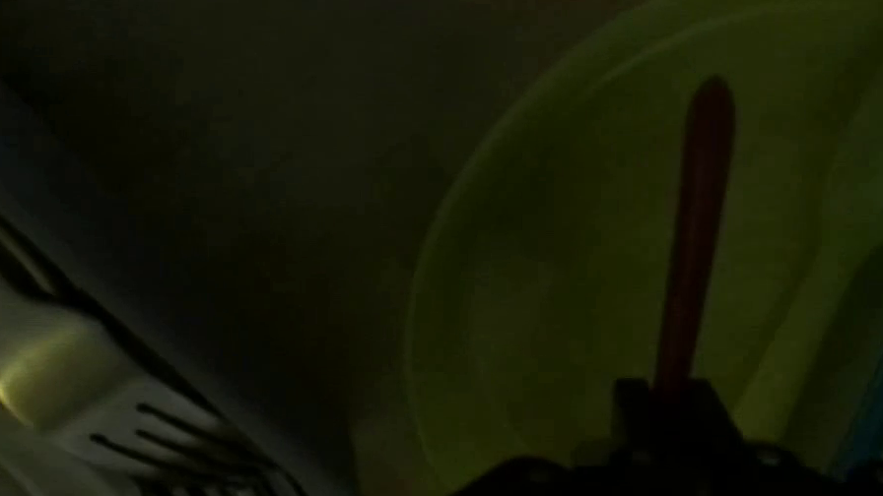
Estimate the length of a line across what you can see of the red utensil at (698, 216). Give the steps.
Real span ≈ 6.6 cm
Edges: (677, 397), (716, 76)
Span in the image = √((716 - 677)² + (397 - 76)²) = 323 px
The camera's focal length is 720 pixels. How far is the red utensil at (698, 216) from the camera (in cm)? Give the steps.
Depth = focal length · real span / span in the image = 720 · 6.6 / 323 = 14.7 cm
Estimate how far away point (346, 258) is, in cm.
17.3
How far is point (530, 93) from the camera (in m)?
0.153
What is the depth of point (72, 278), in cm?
12.2
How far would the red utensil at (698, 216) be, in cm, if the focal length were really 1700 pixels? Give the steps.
Depth = focal length · real span / span in the image = 1700 · 6.6 / 323 = 34.7 cm
